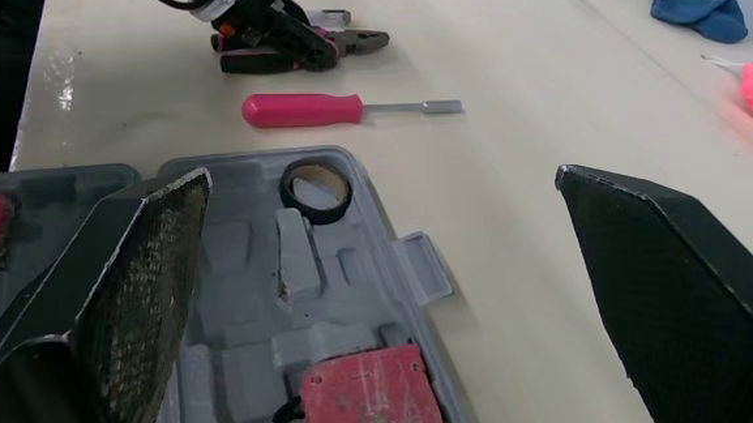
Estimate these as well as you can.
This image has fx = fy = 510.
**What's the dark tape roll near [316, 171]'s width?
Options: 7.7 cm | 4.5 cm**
4.5 cm

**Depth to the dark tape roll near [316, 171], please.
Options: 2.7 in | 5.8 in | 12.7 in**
12.7 in

